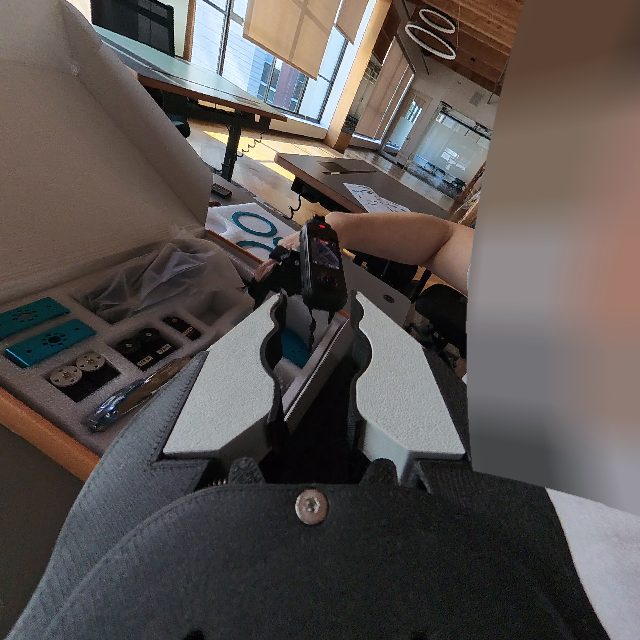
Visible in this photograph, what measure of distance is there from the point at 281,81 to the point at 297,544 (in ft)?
21.95

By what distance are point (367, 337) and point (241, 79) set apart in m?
5.81

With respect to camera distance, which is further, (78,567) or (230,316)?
(230,316)

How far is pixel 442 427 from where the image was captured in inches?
2.68

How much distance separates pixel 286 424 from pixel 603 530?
0.28 meters

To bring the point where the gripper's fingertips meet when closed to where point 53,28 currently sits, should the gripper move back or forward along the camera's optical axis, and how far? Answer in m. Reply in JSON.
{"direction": "forward", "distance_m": 0.212}

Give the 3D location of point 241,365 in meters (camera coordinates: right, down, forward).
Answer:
(-0.026, 0.015, 0.088)

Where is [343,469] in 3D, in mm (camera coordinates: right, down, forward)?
(28, 179, 321)

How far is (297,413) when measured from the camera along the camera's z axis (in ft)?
1.22

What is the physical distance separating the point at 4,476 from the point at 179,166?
41.9 centimetres

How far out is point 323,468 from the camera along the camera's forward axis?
0.31m

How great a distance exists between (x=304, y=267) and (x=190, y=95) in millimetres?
1622

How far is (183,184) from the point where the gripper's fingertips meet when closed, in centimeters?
40.8

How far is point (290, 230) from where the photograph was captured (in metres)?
0.79

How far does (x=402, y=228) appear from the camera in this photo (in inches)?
18.05

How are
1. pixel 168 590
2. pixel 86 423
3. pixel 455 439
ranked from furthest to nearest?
pixel 86 423 > pixel 455 439 > pixel 168 590

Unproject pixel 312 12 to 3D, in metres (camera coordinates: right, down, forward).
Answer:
(-0.116, -4.974, 4.339)

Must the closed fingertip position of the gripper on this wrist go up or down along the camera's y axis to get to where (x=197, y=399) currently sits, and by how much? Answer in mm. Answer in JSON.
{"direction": "down", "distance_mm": 37}

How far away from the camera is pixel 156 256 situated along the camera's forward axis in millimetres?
339

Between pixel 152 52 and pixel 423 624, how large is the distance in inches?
98.88

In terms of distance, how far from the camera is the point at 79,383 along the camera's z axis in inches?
9.26

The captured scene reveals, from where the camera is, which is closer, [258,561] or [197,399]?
[258,561]

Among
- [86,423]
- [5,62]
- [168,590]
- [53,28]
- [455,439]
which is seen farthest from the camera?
[53,28]

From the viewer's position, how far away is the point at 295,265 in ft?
1.05

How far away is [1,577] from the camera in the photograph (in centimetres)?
18.7

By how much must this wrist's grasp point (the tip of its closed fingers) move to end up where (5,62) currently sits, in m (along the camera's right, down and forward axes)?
(-0.398, -0.312, 0.187)

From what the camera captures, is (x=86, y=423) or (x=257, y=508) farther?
(x=86, y=423)
